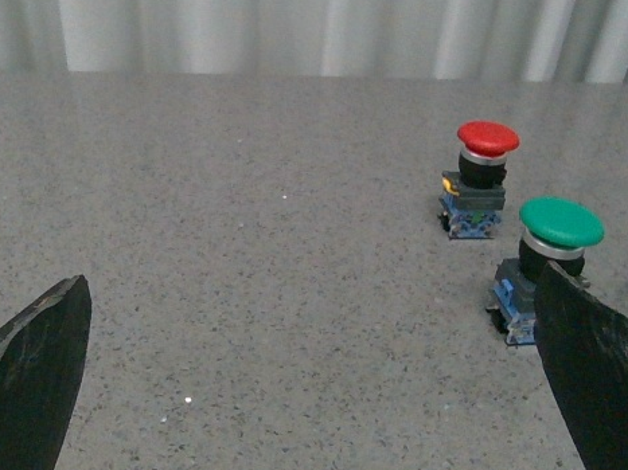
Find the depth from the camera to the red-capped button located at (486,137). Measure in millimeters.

The camera is 339 millimeters from the red-capped button located at (486,137).

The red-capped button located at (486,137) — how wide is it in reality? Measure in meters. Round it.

The red-capped button located at (486,137): about 0.04 meters.

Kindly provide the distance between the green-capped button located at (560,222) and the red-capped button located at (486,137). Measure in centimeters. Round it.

It's about 9 centimeters.

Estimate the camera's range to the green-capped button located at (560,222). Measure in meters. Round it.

Somewhere near 0.26 meters.

